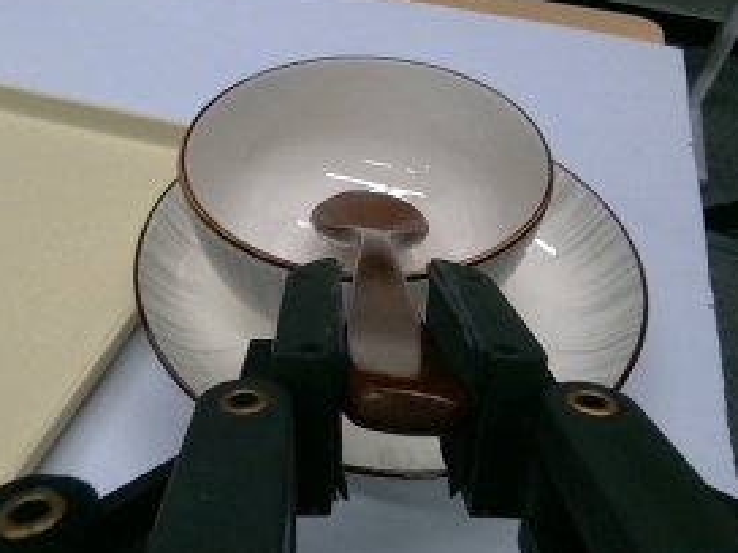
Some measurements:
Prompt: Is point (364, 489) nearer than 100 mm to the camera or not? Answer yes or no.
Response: no

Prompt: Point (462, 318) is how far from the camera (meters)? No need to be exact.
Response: 0.09 m

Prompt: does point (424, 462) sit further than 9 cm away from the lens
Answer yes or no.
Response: yes

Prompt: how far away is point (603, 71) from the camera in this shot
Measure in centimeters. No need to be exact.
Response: 39 cm

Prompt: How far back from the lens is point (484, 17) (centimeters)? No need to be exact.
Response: 43 cm

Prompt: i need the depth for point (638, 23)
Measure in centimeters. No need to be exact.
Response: 49 cm

